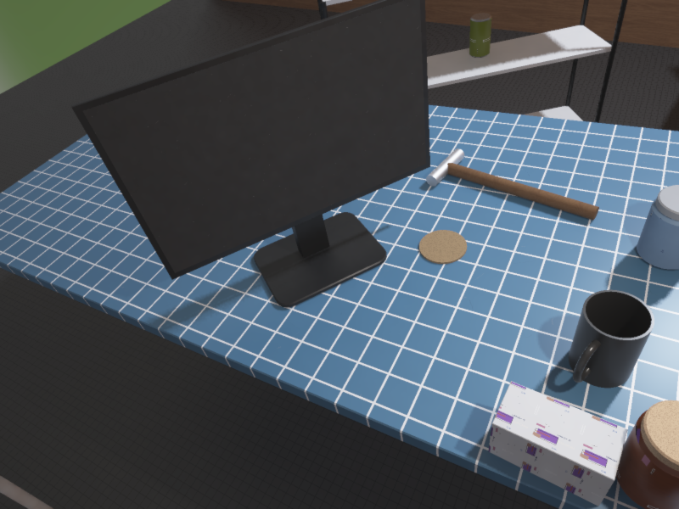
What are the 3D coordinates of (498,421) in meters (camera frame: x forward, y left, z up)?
(0.569, -0.185, -0.194)

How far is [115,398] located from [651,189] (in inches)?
64.35

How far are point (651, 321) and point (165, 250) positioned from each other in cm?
67.7

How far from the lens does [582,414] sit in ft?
1.834

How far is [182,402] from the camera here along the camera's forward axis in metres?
1.584

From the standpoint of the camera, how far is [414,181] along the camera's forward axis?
1.047 m

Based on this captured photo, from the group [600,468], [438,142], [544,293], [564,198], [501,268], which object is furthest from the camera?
[438,142]

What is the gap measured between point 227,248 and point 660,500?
661 millimetres

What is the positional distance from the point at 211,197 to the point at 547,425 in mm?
547

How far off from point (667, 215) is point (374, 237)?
46.6cm

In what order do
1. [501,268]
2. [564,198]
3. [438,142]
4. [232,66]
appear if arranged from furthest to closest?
[438,142]
[564,198]
[501,268]
[232,66]

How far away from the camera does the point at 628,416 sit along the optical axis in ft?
2.052

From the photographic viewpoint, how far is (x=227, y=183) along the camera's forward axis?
2.424ft

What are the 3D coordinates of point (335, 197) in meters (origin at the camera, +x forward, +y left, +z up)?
(0.849, 0.007, 0.100)

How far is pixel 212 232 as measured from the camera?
2.556 feet

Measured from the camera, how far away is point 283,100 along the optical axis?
27.60 inches

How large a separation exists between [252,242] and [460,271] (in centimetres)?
36.0

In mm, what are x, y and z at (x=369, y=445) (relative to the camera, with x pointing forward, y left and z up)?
(1386, -85, -543)

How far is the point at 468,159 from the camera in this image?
3.521 ft

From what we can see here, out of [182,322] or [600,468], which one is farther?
[182,322]

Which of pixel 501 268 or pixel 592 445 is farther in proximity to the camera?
pixel 501 268

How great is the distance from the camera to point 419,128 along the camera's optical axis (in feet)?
2.765
